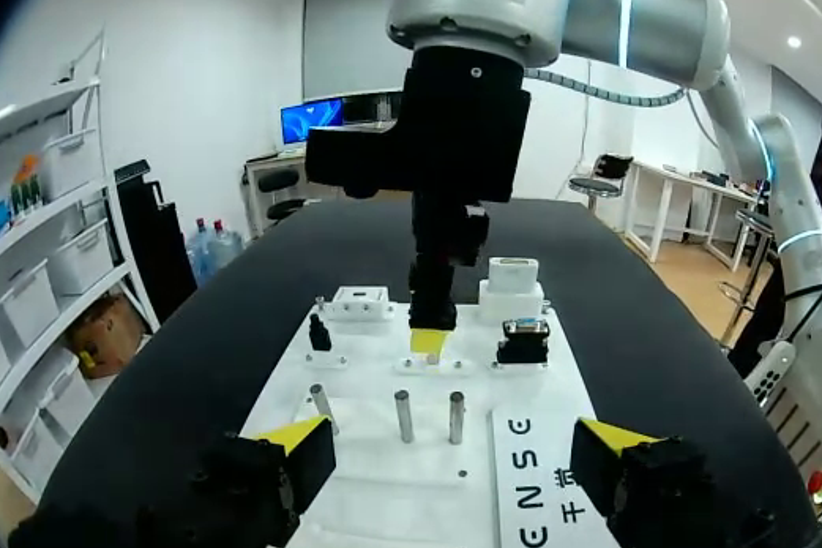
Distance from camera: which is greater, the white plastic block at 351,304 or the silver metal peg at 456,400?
The white plastic block, by depth.
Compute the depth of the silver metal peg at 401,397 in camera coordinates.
It's roughly 173 millimetres from the lens.
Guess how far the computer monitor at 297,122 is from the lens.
Looks like 2504 millimetres.
